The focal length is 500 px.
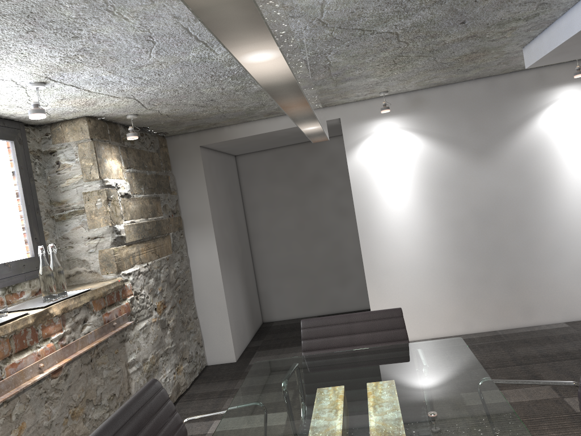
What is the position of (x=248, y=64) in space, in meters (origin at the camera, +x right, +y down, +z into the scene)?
(-0.07, -0.25, 0.80)

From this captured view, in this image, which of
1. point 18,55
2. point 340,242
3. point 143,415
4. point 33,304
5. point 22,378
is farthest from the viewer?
point 340,242

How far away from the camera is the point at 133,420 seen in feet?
5.23

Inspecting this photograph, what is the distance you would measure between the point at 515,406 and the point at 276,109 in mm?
2724

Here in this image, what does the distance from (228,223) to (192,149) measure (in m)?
0.92

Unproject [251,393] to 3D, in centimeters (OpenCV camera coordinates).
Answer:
(-15, 66, 189)

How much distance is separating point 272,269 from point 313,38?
3.84 meters

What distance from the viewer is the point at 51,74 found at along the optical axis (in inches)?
91.5

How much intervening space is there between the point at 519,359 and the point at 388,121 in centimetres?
214

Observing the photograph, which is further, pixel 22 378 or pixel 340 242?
pixel 340 242

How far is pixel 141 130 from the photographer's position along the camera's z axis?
13.3ft

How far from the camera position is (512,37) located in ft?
9.93

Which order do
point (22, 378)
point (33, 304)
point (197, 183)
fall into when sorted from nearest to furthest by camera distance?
point (22, 378) → point (33, 304) → point (197, 183)

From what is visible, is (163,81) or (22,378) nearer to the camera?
(22,378)

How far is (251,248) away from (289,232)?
0.50 metres

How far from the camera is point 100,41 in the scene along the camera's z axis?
202 cm

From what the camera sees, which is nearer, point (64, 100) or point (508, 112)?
point (64, 100)

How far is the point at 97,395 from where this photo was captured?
111 inches

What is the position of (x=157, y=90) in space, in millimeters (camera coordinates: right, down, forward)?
(-771, -738, 2915)

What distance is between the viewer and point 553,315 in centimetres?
427

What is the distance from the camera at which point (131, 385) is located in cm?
320

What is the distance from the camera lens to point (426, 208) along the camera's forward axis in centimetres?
435

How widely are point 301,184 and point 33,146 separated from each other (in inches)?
125
